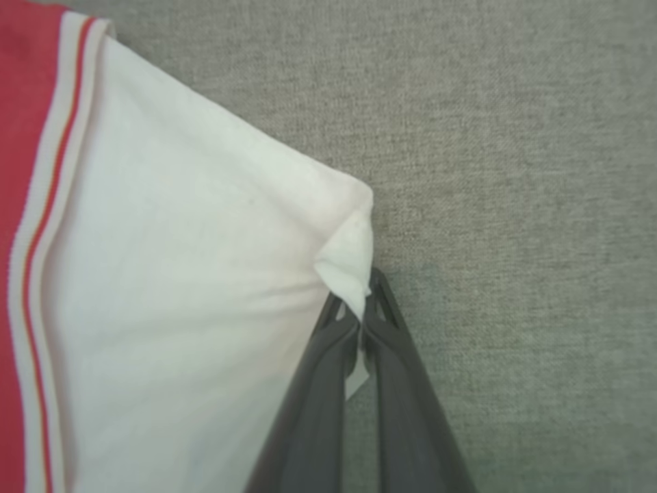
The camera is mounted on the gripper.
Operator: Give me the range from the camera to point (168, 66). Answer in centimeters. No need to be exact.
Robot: It's 11 cm away.
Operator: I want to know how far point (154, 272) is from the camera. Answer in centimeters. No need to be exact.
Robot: Looks like 10 cm.
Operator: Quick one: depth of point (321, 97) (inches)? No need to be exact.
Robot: 4 in or so.
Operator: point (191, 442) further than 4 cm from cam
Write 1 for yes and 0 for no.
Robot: 1
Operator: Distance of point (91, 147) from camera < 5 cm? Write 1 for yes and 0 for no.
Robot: 0
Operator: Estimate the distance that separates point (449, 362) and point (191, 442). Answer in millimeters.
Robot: approx 79 mm
